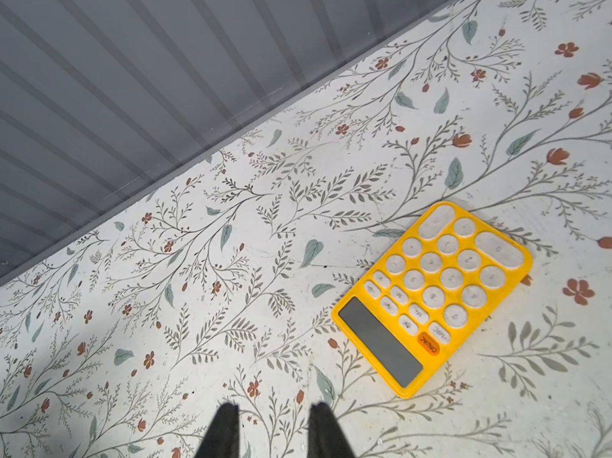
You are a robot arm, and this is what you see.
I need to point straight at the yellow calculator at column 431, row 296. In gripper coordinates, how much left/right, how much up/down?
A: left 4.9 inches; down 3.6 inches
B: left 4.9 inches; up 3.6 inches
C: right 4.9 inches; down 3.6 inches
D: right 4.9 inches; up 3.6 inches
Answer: C: right 4.9 inches; down 3.6 inches
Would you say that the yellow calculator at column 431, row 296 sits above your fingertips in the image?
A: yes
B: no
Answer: A: yes
